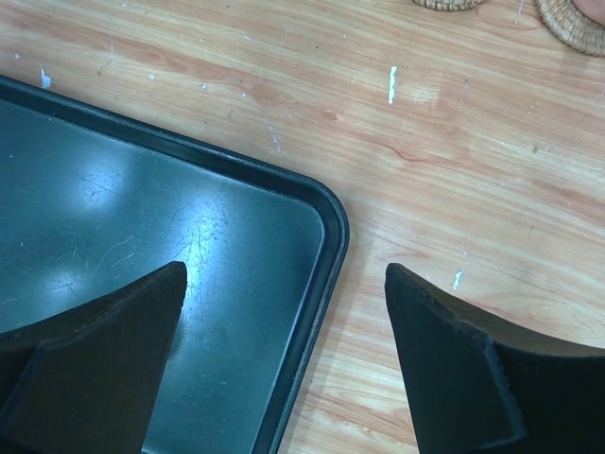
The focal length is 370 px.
The lateral shift required before the jaws line up with the tan woven coaster seen at column 565, row 21 is 18.3 cm to the right.
The axial distance from the jaws to the tan woven coaster seen at column 565, row 21 is 17.8 cm.
